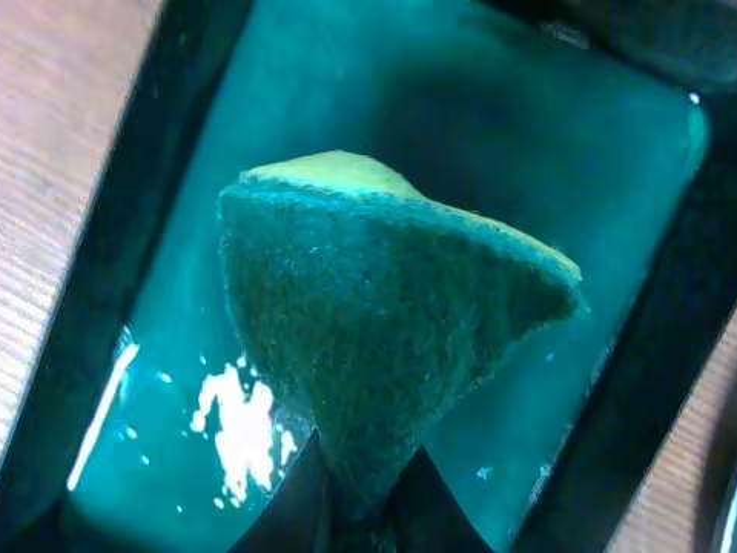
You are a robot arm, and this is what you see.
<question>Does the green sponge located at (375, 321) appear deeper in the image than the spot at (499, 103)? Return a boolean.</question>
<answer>false</answer>
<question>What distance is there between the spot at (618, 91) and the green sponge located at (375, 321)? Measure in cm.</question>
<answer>about 15.5 cm</answer>
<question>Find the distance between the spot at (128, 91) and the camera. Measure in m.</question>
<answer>about 0.182 m</answer>
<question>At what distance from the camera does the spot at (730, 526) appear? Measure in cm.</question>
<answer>about 18.7 cm</answer>
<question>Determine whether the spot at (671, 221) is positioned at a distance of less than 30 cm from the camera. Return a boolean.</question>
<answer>true</answer>
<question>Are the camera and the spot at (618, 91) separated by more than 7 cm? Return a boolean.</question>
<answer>true</answer>
